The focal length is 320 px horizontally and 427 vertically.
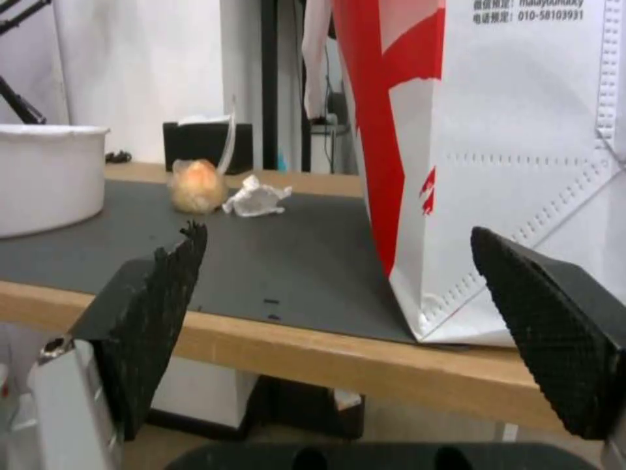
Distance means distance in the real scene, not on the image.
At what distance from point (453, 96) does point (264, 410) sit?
1222mm

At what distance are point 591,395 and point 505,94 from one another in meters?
0.16

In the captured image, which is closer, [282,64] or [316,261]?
[316,261]

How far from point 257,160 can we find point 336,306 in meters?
0.91

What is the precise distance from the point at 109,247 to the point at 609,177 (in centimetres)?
45.2

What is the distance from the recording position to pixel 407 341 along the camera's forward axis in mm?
225

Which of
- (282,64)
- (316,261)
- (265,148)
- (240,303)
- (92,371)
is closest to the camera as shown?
(92,371)

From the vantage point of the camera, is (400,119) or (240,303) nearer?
(400,119)

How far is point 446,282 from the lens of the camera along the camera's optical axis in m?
0.21

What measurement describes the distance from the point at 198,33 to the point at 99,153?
22.08 inches

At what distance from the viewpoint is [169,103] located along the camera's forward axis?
0.96 meters

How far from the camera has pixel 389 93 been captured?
0.23 metres

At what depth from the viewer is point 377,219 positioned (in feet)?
0.87

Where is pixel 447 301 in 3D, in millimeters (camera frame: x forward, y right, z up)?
(216, 91, -34)

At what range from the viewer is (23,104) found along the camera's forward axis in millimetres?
853

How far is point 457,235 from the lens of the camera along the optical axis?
0.688 feet

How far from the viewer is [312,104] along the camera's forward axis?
0.32 metres

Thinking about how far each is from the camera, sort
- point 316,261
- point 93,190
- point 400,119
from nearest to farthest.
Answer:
1. point 400,119
2. point 316,261
3. point 93,190

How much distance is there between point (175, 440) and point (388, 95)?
1217 mm

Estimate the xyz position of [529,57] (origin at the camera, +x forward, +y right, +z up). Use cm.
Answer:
(19.0, 13.0, 8.0)

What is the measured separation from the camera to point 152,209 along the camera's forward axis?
504 mm

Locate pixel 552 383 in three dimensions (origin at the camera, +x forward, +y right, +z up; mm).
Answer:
(83, 63, -30)

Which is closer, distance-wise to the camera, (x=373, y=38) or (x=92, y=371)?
(x=92, y=371)
